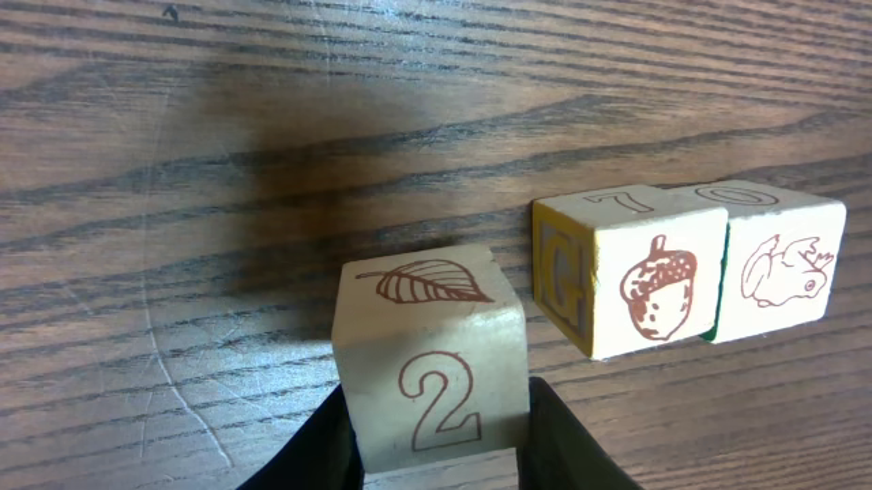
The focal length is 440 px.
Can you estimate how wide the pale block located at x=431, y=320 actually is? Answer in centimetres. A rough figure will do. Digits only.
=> 3
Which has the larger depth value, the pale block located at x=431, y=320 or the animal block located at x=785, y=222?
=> animal block
